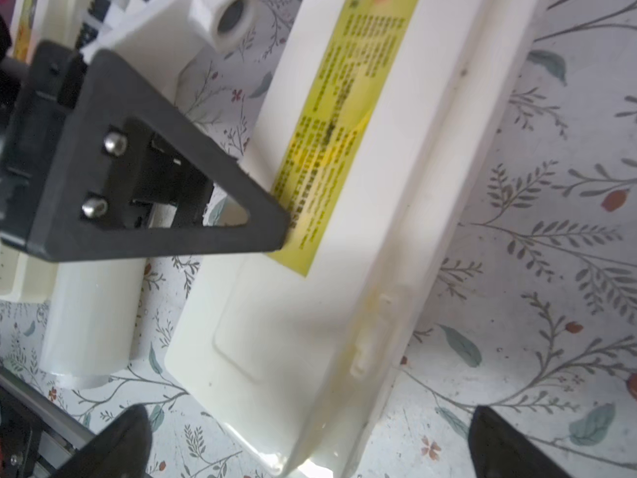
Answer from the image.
The depth at point 461,363 is 18 centimetres.
A straight line from point 5,60 to point 593,414 would be 30 centimetres long.
Point 235,461 lies at roughly 24 centimetres from the camera.
Comparing point 358,104 and point 593,414, the more distant object is point 593,414.
From the viewpoint of this photo, point 95,378 is 26 centimetres away.
